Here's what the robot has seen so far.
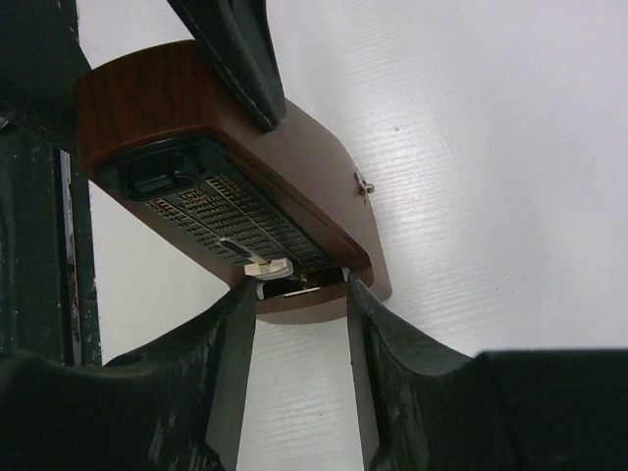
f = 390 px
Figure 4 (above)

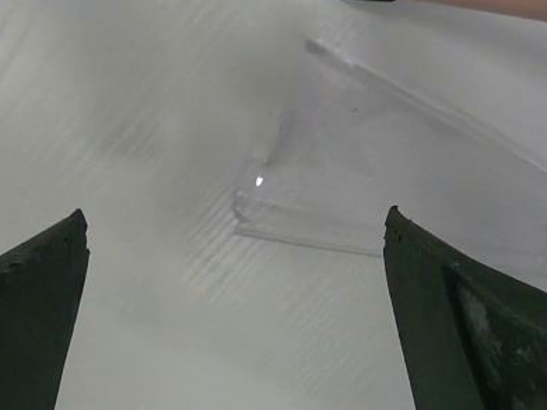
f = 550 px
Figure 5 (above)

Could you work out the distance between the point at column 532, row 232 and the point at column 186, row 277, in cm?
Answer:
14.5
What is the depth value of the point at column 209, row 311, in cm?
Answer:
23.6
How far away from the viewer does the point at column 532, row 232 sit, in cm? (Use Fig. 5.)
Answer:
23.4
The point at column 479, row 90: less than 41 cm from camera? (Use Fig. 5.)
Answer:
yes
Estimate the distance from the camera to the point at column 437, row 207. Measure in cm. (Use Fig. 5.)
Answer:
22.6
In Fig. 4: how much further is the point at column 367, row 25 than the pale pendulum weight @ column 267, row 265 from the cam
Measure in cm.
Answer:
12.8
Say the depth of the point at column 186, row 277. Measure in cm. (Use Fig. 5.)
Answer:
22.9
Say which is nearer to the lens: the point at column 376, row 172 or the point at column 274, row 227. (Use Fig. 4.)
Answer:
point at column 274, row 227
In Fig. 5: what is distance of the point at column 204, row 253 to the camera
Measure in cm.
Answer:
22.6
